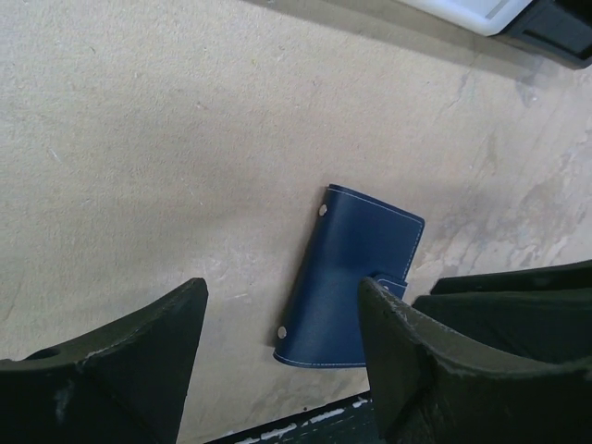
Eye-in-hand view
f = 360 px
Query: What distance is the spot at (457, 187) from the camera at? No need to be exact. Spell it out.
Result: Twenty-seven centimetres
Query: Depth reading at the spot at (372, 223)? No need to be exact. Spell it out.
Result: Twenty-one centimetres
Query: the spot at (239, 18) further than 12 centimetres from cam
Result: Yes
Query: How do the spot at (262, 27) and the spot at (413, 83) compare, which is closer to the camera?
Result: The spot at (262, 27)
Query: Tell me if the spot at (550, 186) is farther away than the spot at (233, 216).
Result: Yes
